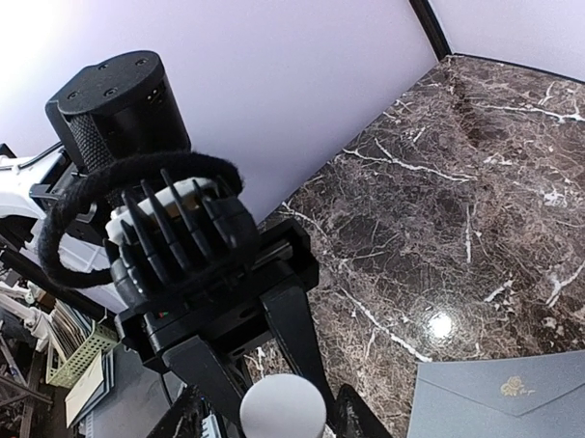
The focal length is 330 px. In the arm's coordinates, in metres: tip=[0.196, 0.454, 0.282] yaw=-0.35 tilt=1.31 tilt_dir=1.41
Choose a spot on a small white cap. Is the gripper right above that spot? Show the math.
Small white cap: at (283, 405)
Spot straight below the gripper: (268, 400)
Offset right in the picture ≈ 0.011 m
Offset up in the picture ≈ -0.006 m
Picture right, in the arm's axes = (cos(yaw), sin(yaw)) = (cos(-0.35), sin(-0.35)) = (0.939, -0.343)
Picture up, in the arm's axes = (-sin(yaw), cos(yaw)) = (0.343, 0.939)
Move = offset right * picture right + offset up * picture up = 0.011 * (0.939, -0.343) + (-0.006) * (0.343, 0.939) = (0.008, -0.009) m
Target = tip + move = (0.196, 0.454) + (0.008, -0.009) = (0.204, 0.445) m
Length of the move = sqrt(0.008^2 + (-0.009)^2) = 0.012 m
Lined up (within 0.02 m)? 0.012 < 0.02, so yes
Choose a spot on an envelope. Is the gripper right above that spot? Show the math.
Envelope: at (515, 410)
Spot straight below the gripper: (268, 400)
Offset right in the picture ≈ 0.088 m
Offset up in the picture ≈ 0.010 m (measured in the arm's xy plane; from this camera angle, the point appears below the landing spot)
Picture right, in the arm's axes = (cos(yaw), sin(yaw)) = (cos(-0.35), sin(-0.35)) = (0.939, -0.343)
Picture up, in the arm's axes = (-sin(yaw), cos(yaw)) = (0.343, 0.939)
Move = offset right * picture right + offset up * picture up = 0.088 * (0.939, -0.343) + 0.010 * (0.343, 0.939) = (0.086, -0.021) m
Target = tip + move = (0.196, 0.454) + (0.086, -0.021) = (0.282, 0.433) m
Length of the move = sqrt(0.086^2 + (-0.021)^2) = 0.089 m
Lined up (within 0.02 m)? 0.089 >= 0.02, so no
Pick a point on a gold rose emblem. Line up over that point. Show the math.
Gold rose emblem: at (513, 388)
Spot straight below the gripper: (268, 400)
Offset right in the picture ≈ 0.093 m
Offset up in the picture ≈ 0.032 m
Picture right, in the arm's axes = (cos(yaw), sin(yaw)) = (cos(-0.35), sin(-0.35)) = (0.939, -0.343)
Picture up, in the arm's axes = (-sin(yaw), cos(yaw)) = (0.343, 0.939)
Move = offset right * picture right + offset up * picture up = 0.093 * (0.939, -0.343) + 0.032 * (0.343, 0.939) = (0.098, -0.002) m
Target = tip + move = (0.196, 0.454) + (0.098, -0.002) = (0.294, 0.452) m
Length of the move = sqrt(0.098^2 + (-0.002)^2) = 0.098 m
Lined up before moving (within 0.02 m)? 0.098 >= 0.02, so no
